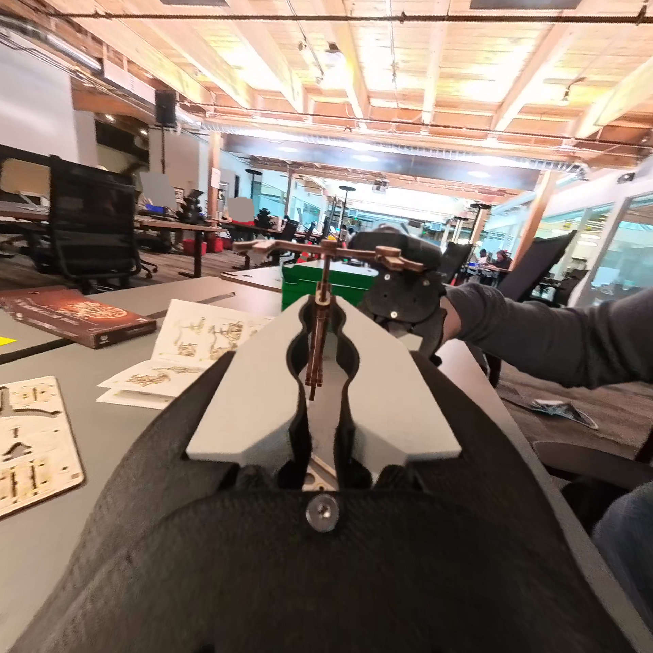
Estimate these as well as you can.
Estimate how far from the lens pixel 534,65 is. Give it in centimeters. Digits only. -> 337.7
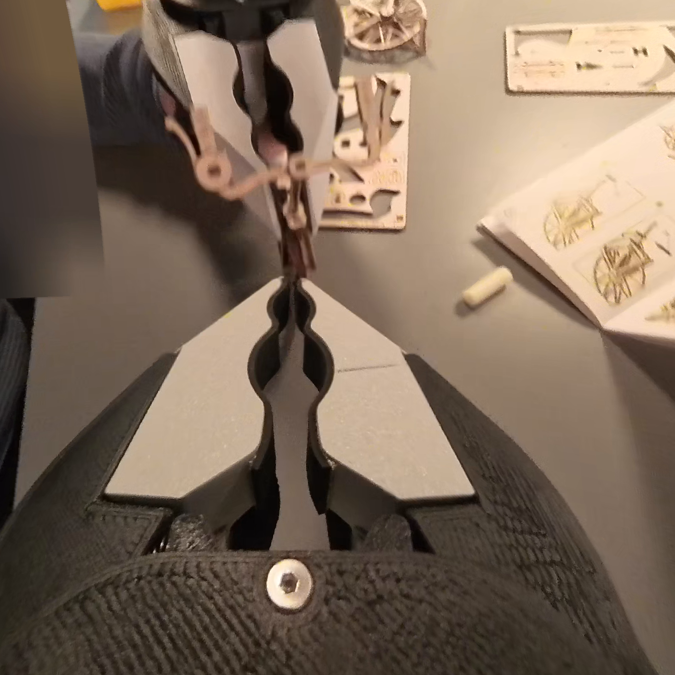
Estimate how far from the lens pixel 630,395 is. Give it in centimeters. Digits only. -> 20.3
